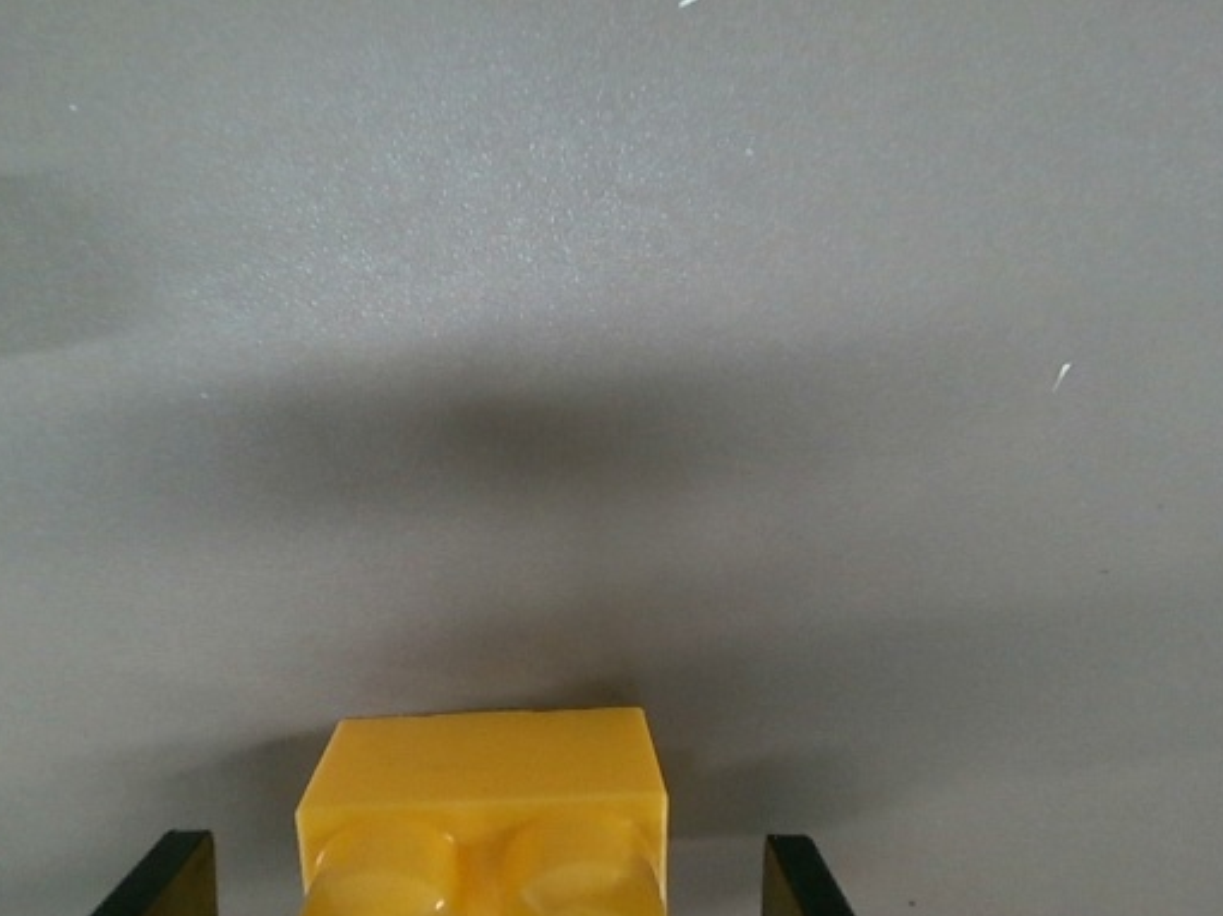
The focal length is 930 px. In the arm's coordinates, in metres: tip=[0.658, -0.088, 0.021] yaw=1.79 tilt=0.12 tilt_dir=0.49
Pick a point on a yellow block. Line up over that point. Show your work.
Yellow block: at (485, 857)
Spot straight below the gripper: (493, 855)
Gap right in the picture ≈ -0.001 m
Gap up in the picture ≈ 0.005 m
Picture right, in the arm's axes = (cos(yaw), sin(yaw)) = (cos(1.79), sin(1.79)) = (-0.217, 0.976)
Picture up, in the arm's axes = (-sin(yaw), cos(yaw)) = (-0.976, -0.217)
Move = gap right × picture right + gap up × picture up = -0.001 × (-0.217, 0.976) + 0.005 × (-0.976, -0.217) = (-0.005, -0.002) m
New position = tip + move = (0.658, -0.088) + (-0.005, -0.002) = (0.653, -0.090) m
Length of the move = √((-0.005)² + (-0.002)²) = 0.005 m
Lined up already (within 0.02 m)? 0.005 < 0.02, so yes
